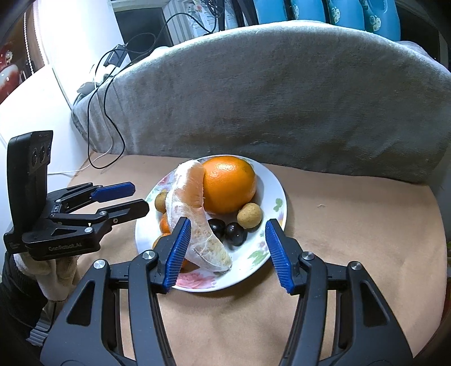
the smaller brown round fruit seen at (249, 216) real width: 26 mm
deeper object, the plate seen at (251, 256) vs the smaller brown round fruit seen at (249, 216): the smaller brown round fruit
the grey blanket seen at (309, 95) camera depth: 152 mm
